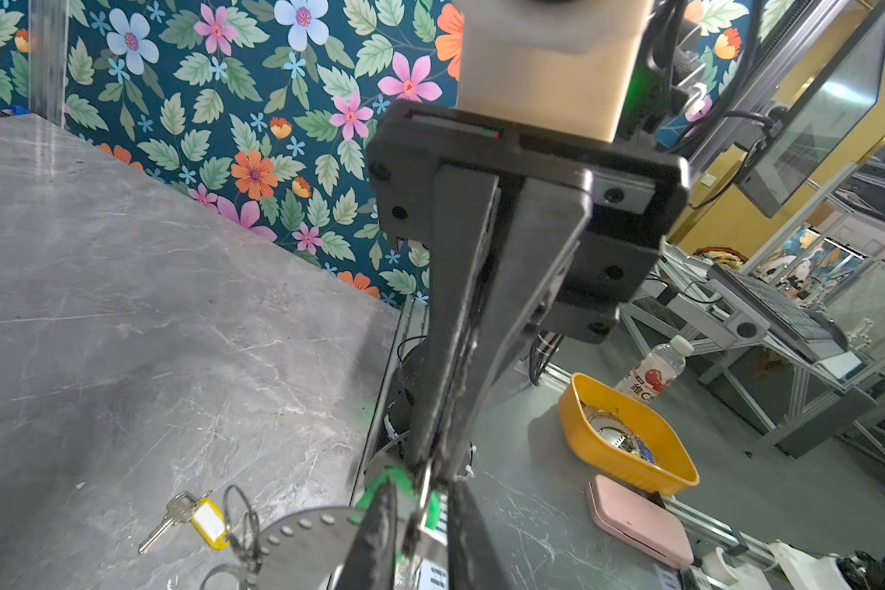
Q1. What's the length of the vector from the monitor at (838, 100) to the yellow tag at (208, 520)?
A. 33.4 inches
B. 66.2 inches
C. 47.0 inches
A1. A

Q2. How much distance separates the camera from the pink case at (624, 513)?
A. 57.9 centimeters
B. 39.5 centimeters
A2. A

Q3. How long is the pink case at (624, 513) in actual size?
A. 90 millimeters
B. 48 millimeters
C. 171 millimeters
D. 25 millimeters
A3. C

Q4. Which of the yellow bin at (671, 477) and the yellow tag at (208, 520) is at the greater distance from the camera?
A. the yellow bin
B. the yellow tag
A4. A

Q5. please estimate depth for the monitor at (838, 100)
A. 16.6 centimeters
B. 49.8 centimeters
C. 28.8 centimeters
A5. B

